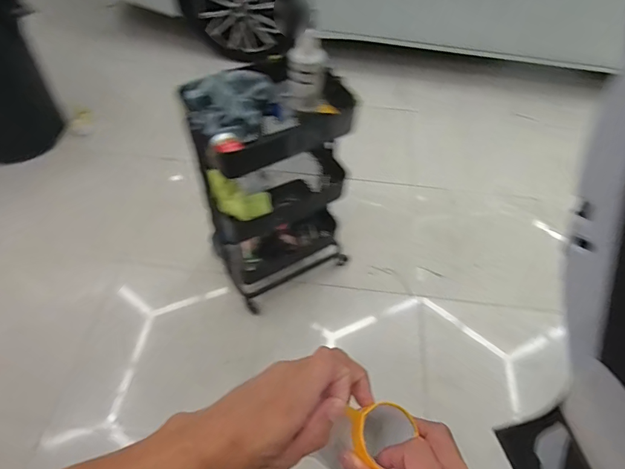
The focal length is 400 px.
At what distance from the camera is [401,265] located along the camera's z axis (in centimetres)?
213.5

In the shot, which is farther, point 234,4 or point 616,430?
point 234,4

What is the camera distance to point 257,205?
4.022 feet

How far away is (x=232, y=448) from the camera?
0.860ft

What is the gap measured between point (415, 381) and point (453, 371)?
36.6 centimetres

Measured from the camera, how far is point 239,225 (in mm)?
1583

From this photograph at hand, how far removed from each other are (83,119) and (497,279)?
2297 millimetres

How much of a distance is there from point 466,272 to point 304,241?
0.876m

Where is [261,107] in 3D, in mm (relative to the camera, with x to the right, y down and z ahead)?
(-142, -352, 1104)

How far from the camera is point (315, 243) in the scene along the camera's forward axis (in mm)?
1643

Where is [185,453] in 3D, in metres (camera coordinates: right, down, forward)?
(-0.085, 0.147, 0.266)

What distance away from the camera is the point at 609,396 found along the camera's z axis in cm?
50.2

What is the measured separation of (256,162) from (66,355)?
1371 mm

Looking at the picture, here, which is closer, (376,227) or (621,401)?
(621,401)

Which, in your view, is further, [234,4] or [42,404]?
[234,4]

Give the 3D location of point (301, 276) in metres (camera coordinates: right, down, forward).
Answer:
(-0.044, 0.175, 1.653)

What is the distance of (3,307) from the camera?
5.254ft

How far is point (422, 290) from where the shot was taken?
2.068 metres

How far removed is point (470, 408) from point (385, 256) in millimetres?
824

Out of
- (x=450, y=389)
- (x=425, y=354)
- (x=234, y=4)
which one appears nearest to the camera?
(x=425, y=354)

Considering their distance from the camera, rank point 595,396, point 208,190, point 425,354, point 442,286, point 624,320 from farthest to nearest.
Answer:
point 442,286 > point 425,354 > point 208,190 > point 595,396 > point 624,320

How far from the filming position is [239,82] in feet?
3.708

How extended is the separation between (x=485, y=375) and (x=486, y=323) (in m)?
0.249
